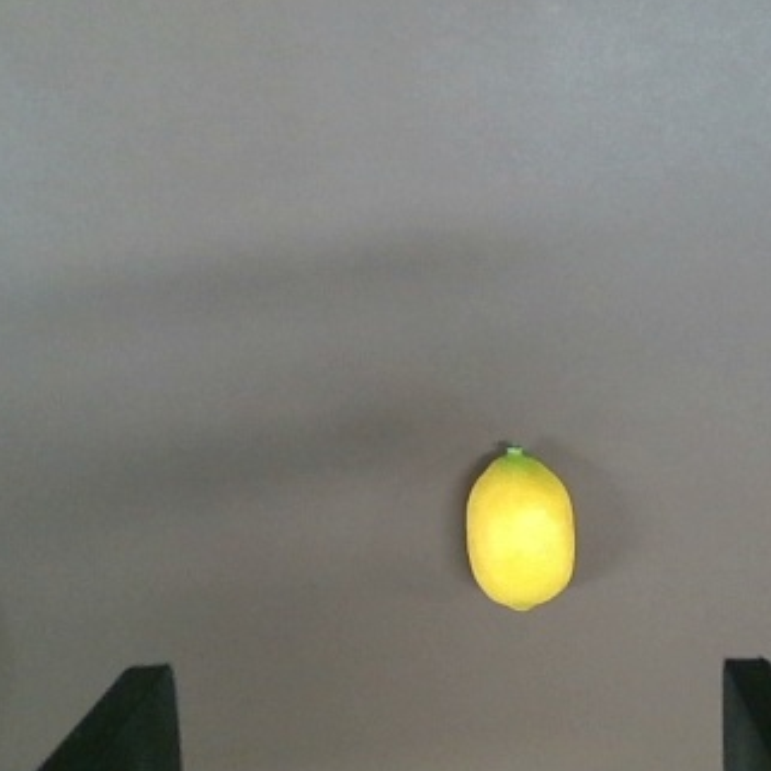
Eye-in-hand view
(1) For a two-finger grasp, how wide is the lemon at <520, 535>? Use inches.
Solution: 2.3 in.
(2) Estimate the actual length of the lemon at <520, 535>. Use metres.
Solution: 0.088 m.
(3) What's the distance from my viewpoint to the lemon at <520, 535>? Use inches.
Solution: 19.6 in.
